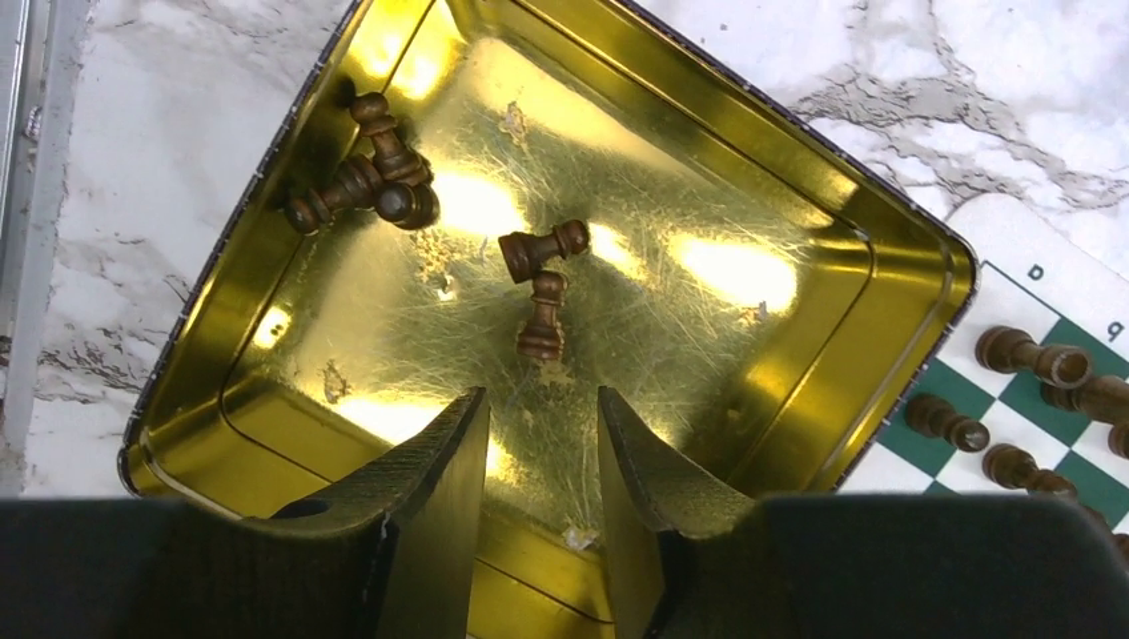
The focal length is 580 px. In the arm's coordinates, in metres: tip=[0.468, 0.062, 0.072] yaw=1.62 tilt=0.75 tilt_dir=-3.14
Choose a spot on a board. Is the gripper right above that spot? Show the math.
Board: at (1052, 293)
Where the gripper would land: (541, 363)
Gap right in the picture ≈ 0.182 m
Gap up in the picture ≈ 0.023 m
Picture right, in the arm's axes = (cos(yaw), sin(yaw)) = (cos(1.62), sin(1.62)) = (-0.049, 0.999)
Picture up, in the arm's axes = (-sin(yaw), cos(yaw)) = (-0.999, -0.049)
Move = gap right × picture right + gap up × picture up = 0.182 × (-0.049, 0.999) + 0.023 × (-0.999, -0.049) = (-0.032, 0.181) m
New position = tip + move = (0.468, 0.062) + (-0.032, 0.181) = (0.436, 0.243) m
Distance to move = √((-0.032)² + 0.181²) = 0.184 m
Lined up (within 0.02 m)? 0.184 ≥ 0.02, so no
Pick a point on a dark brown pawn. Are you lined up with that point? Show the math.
Dark brown pawn: at (527, 249)
Where the gripper would land: (541, 363)
Gap right in the picture ≈ -0.004 m
Gap up in the picture ≈ 0.038 m
Picture right, in the arm's axes = (cos(yaw), sin(yaw)) = (cos(1.62), sin(1.62)) = (-0.049, 0.999)
Picture up, in the arm's axes = (-sin(yaw), cos(yaw)) = (-0.999, -0.049)
Move = gap right × picture right + gap up × picture up = -0.004 × (-0.049, 0.999) + 0.038 × (-0.999, -0.049) = (-0.038, -0.006) m
New position = tip + move = (0.468, 0.062) + (-0.038, -0.006) = (0.430, 0.056) m
Distance to move = √((-0.038)² + (-0.006)²) = 0.038 m
Lined up (within 0.02 m)? 0.038 ≥ 0.02, so no
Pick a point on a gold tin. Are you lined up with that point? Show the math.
Gold tin: at (770, 285)
Where the gripper would land: (541, 363)
Gap right in the picture ≈ 0.077 m
Gap up in the picture ≈ 0.026 m
Picture right, in the arm's axes = (cos(yaw), sin(yaw)) = (cos(1.62), sin(1.62)) = (-0.049, 0.999)
Picture up, in the arm's axes = (-sin(yaw), cos(yaw)) = (-0.999, -0.049)
Move = gap right × picture right + gap up × picture up = 0.077 × (-0.049, 0.999) + 0.026 × (-0.999, -0.049) = (-0.030, 0.076) m
New position = tip + move = (0.468, 0.062) + (-0.030, 0.076) = (0.438, 0.138) m
Distance to move = √((-0.030)² + 0.076²) = 0.082 m
Lined up (within 0.02 m)? 0.082 ≥ 0.02, so no
